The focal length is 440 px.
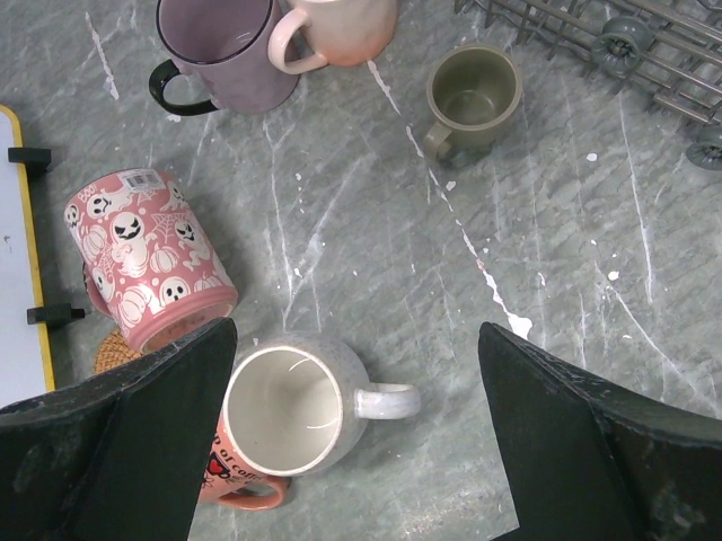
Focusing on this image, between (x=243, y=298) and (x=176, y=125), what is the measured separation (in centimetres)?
17.5

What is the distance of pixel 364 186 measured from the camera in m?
0.371

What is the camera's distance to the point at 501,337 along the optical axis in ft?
0.419

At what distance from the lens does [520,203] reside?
1.148 feet

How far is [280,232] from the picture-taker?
0.376m

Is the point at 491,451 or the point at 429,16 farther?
the point at 429,16

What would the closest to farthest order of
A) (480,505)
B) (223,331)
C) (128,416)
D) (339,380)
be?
1. (128,416)
2. (223,331)
3. (339,380)
4. (480,505)

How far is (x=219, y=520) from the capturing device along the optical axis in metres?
0.353

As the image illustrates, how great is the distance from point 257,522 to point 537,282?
0.290 m

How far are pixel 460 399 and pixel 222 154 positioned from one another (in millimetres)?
290

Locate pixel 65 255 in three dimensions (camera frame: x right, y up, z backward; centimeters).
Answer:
(-27.1, 1.7, -40.4)

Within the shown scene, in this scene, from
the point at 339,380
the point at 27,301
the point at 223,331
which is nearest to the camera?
the point at 223,331

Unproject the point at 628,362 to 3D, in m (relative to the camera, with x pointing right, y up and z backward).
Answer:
(0.199, -0.066, -0.324)

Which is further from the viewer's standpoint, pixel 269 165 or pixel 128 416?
pixel 269 165

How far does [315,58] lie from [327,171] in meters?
0.094

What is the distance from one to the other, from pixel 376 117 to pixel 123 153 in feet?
0.780

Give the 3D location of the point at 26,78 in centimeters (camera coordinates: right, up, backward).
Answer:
(-33.3, 19.5, -43.7)

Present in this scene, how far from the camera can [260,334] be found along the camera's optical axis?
0.368 meters

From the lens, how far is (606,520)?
0.247ft

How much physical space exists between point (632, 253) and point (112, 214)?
0.381m

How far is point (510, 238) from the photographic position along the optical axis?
34.8cm

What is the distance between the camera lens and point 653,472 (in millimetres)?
61

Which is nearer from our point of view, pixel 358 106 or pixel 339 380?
pixel 339 380
